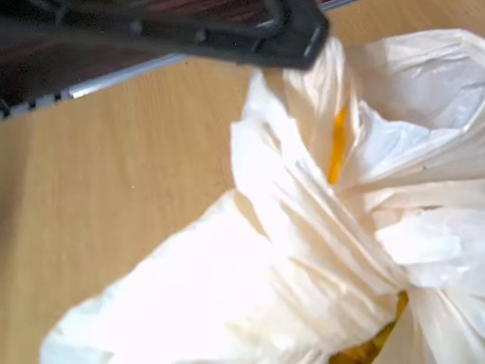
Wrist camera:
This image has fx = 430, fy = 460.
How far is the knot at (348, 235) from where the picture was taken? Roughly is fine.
0.12 metres
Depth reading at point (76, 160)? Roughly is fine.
0.50 metres
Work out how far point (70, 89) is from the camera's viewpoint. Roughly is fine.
0.67 metres
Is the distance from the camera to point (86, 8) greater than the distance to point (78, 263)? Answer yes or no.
No
